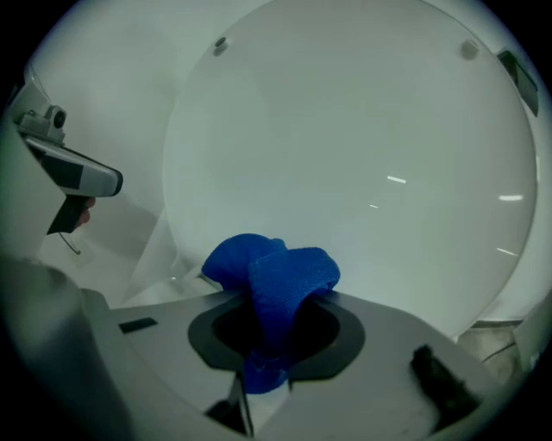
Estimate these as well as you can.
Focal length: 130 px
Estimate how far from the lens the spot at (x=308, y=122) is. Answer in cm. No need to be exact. 11cm
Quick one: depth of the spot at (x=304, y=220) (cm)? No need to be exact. 12cm
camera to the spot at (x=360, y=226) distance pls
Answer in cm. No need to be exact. 10cm
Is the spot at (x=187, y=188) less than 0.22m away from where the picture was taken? yes
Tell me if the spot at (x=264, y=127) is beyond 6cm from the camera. yes
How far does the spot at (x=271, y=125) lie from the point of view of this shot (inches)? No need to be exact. 5in
